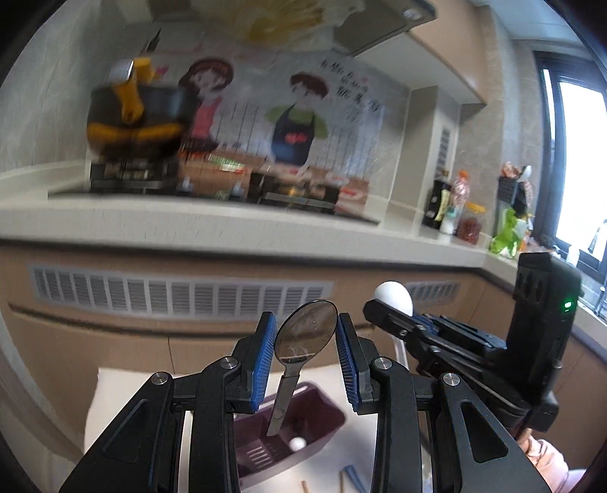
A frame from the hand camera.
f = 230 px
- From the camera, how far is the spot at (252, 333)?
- approximately 0.395 m
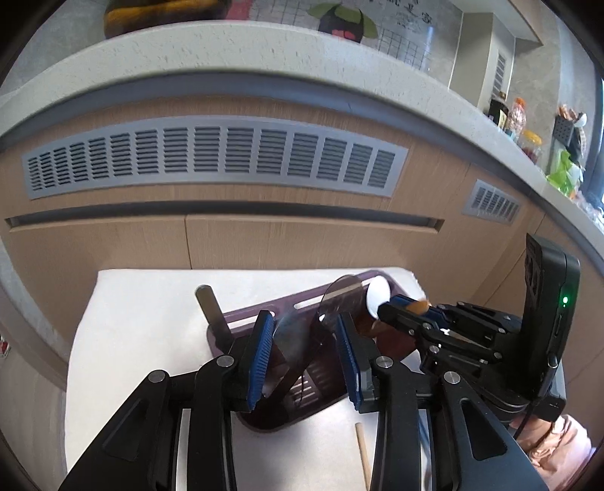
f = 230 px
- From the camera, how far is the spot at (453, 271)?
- approximately 0.514 m
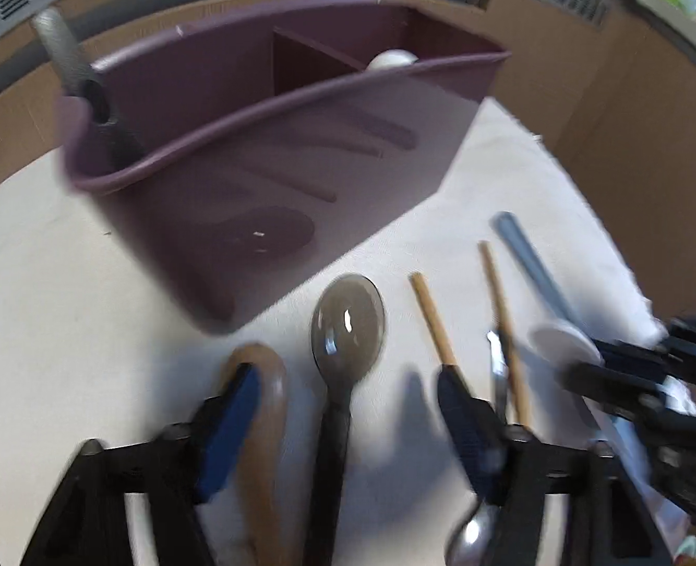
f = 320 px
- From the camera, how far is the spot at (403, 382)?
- approximately 0.139 m
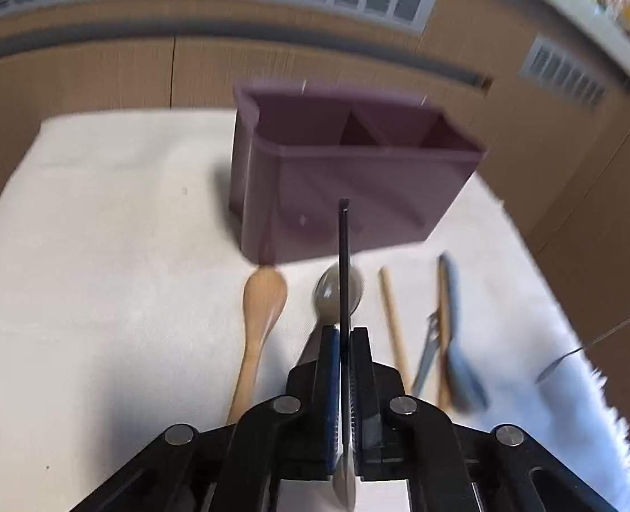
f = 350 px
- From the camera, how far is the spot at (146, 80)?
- approximately 0.332 m
